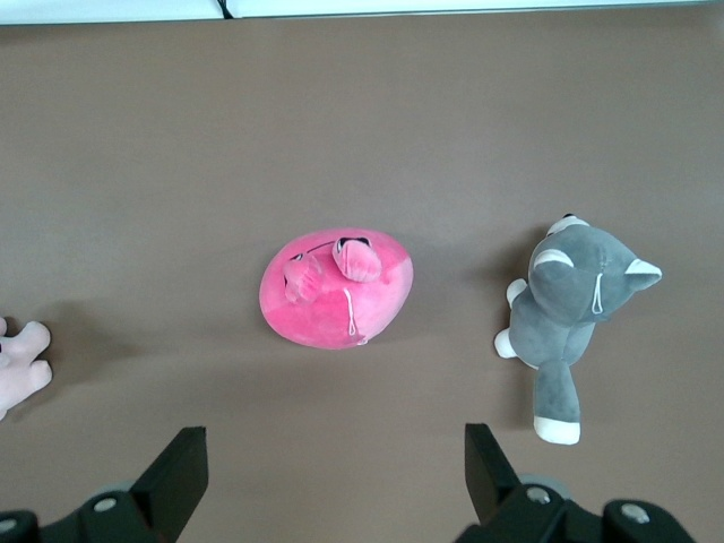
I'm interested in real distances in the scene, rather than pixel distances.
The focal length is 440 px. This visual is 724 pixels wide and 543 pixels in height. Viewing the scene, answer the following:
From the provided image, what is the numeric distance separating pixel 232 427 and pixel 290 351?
0.452 feet

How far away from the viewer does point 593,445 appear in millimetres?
631

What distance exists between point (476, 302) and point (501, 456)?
51.4cm

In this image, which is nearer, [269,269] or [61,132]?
[269,269]

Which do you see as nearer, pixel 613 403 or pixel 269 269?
pixel 269 269

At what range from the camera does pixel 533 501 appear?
0.331ft

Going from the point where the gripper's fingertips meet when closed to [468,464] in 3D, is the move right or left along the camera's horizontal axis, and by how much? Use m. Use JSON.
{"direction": "right", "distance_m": 0.045}

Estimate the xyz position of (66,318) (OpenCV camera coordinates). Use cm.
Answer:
(-42.4, 6.4, 61.6)

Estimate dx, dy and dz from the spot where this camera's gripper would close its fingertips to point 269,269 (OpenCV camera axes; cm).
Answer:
(-10.4, -6.4, 36.7)

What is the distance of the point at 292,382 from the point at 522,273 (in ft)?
1.19

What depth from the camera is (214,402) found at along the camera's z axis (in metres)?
0.62

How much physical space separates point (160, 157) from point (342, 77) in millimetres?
279

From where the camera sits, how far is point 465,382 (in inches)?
24.67

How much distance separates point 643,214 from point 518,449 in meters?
0.38

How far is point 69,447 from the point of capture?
2.039 feet

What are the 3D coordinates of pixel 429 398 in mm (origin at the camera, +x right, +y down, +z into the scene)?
(92, 180, 627)

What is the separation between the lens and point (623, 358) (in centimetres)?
62.7

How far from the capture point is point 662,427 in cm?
63.1

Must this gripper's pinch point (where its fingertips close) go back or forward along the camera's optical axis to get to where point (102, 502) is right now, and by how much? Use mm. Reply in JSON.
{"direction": "back", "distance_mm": 61}

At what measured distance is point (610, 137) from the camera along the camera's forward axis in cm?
61.8

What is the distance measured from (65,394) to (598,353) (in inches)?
30.23

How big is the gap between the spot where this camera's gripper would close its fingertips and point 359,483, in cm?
52.7

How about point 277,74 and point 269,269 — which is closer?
point 269,269

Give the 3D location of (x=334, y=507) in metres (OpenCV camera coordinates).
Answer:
(-0.044, 0.339, 0.631)

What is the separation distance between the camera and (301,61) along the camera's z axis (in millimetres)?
610
